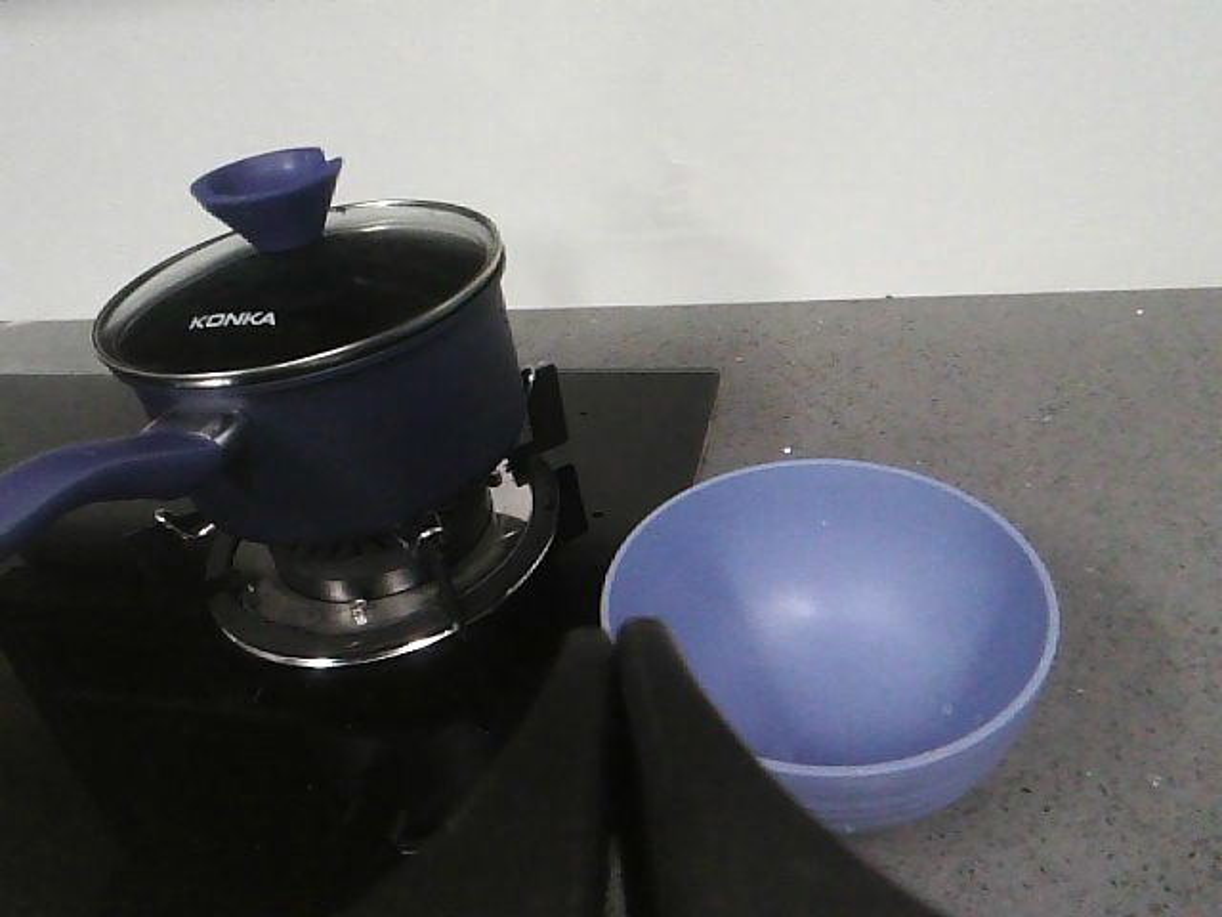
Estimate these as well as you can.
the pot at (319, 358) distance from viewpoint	34.3 cm
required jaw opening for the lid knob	4.9 cm
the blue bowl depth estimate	37.4 cm
